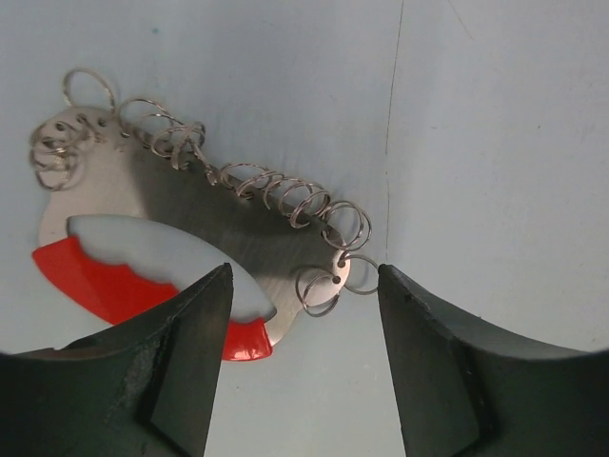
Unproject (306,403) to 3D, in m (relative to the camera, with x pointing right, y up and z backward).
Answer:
(0.000, -0.092, -0.198)

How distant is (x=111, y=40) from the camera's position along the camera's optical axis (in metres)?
0.16

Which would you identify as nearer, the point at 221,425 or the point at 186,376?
the point at 186,376

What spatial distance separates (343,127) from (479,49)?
77mm

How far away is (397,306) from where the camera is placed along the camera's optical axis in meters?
0.12

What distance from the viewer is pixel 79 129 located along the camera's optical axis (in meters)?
0.16

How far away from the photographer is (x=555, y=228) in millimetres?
201

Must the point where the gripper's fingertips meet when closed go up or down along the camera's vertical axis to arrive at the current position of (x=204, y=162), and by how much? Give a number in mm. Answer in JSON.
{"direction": "up", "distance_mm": 49}

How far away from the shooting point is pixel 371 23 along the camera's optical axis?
172mm

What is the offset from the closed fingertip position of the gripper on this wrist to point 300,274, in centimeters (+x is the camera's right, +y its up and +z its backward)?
(-0.2, -0.4, -3.6)

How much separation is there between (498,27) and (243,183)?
14.5cm

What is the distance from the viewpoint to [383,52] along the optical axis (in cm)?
17.4

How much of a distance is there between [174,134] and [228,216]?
0.144ft

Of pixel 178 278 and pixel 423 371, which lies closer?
pixel 423 371

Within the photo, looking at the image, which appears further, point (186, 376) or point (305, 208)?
point (305, 208)

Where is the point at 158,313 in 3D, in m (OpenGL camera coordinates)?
(-0.039, -0.021, -0.096)

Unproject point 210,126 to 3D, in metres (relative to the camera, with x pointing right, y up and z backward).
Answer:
(-0.044, 0.048, -0.168)

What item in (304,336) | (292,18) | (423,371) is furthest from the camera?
(304,336)

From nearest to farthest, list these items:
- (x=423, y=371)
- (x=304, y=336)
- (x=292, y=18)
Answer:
(x=423, y=371) < (x=292, y=18) < (x=304, y=336)

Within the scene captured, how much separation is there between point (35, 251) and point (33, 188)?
29 mm

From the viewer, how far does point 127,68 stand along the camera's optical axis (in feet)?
0.53

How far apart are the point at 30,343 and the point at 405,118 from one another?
209mm

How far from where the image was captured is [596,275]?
209 millimetres

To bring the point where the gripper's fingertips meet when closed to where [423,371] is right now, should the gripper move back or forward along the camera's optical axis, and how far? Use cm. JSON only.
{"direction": "back", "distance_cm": 5.6}

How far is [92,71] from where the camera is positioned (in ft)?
0.52

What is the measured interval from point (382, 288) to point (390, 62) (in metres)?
0.11

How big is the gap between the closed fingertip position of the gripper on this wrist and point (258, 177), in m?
0.05
